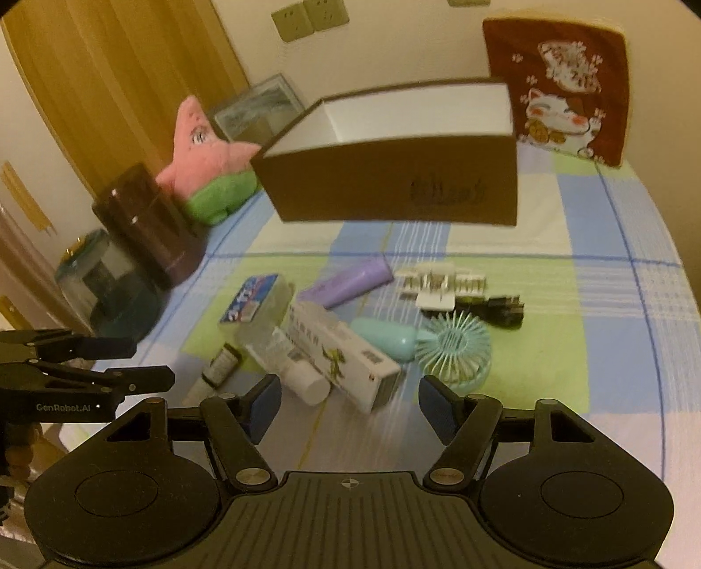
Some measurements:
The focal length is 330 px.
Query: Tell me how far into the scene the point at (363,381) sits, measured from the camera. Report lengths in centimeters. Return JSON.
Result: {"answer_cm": 24.5}
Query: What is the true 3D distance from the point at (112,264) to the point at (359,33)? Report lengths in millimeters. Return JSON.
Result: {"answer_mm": 645}
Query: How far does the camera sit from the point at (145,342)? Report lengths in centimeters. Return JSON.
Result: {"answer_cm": 41.8}
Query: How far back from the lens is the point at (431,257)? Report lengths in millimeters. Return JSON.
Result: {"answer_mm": 364}
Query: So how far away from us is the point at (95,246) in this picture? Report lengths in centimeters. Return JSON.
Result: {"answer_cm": 34.0}
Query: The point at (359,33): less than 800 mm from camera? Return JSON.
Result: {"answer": true}
